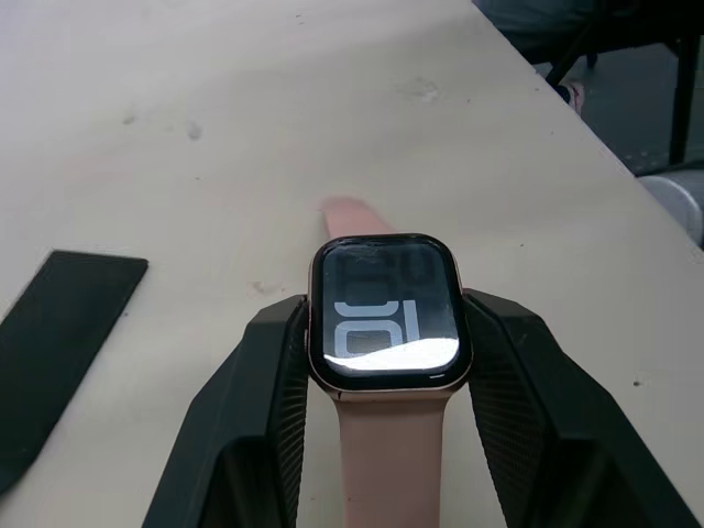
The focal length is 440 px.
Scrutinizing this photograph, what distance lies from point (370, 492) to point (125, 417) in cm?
11.0

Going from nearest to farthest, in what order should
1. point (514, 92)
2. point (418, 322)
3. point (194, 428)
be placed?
point (194, 428)
point (418, 322)
point (514, 92)

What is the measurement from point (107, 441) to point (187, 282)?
2.69 inches

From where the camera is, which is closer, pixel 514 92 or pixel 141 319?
pixel 141 319

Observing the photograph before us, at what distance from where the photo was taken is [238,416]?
2.42 inches

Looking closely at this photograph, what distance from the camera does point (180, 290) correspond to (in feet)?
0.623

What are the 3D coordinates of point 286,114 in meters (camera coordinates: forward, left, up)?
(0.254, 0.036, 0.088)

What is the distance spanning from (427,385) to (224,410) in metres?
0.038

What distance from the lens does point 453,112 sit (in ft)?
0.782

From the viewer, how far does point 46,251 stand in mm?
216

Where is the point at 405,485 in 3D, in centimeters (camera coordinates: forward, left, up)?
(9.1, -1.2, -4.6)

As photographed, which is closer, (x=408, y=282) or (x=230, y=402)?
(x=230, y=402)

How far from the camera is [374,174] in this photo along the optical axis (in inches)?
8.42

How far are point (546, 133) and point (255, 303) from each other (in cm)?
16.7

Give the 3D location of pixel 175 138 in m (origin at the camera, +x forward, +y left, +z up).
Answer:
(0.255, 0.102, 0.075)

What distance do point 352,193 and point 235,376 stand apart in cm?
14.9

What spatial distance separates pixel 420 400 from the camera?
86mm

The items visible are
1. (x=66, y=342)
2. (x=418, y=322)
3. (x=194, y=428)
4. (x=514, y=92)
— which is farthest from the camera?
(x=514, y=92)

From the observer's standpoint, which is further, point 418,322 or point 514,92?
point 514,92

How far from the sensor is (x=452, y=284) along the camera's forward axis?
0.311 feet

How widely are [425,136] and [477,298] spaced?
15.6 cm

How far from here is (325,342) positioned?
8.7 centimetres

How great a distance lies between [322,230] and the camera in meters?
0.195
